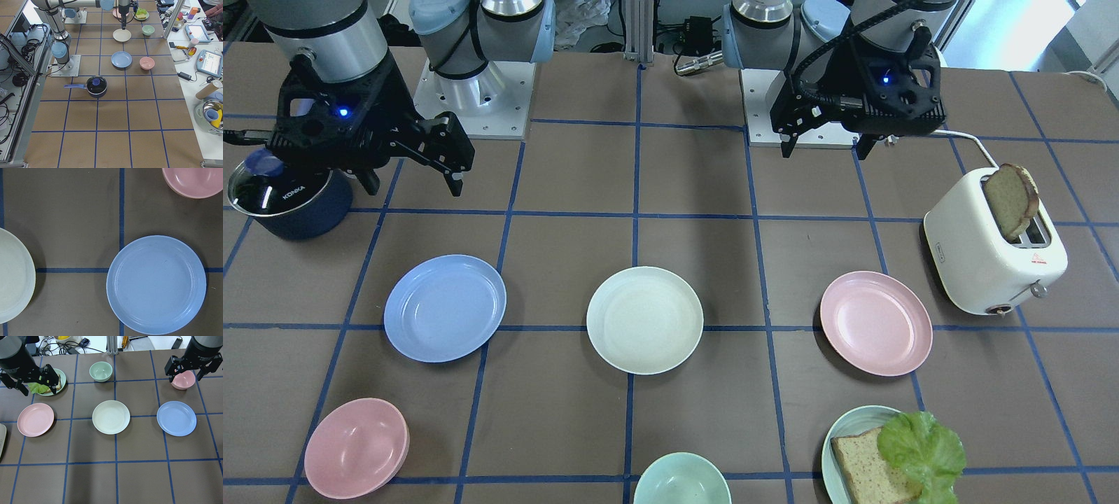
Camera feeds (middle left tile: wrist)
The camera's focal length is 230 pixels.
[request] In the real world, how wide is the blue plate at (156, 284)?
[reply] about 20.4 cm
